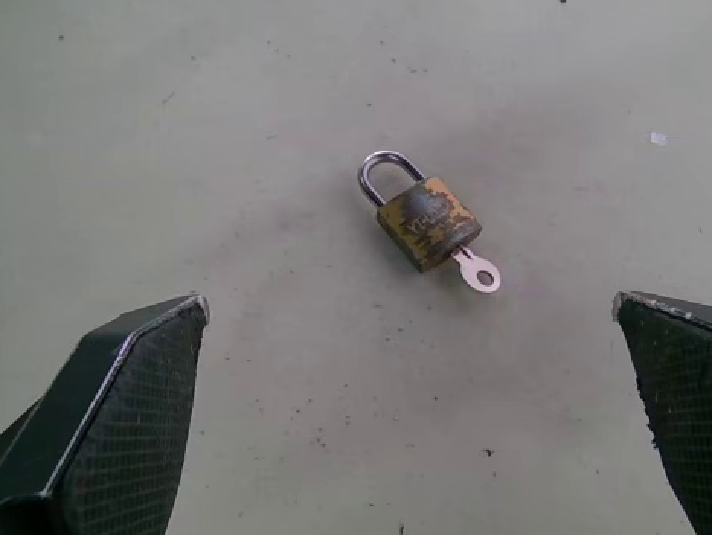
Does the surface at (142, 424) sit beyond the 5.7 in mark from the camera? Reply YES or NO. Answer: NO
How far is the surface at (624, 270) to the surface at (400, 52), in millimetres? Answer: 112
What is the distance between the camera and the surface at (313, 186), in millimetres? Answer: 197
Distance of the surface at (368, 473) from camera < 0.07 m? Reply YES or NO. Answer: NO
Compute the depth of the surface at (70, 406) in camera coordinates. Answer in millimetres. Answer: 65
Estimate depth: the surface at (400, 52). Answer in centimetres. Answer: 22.4
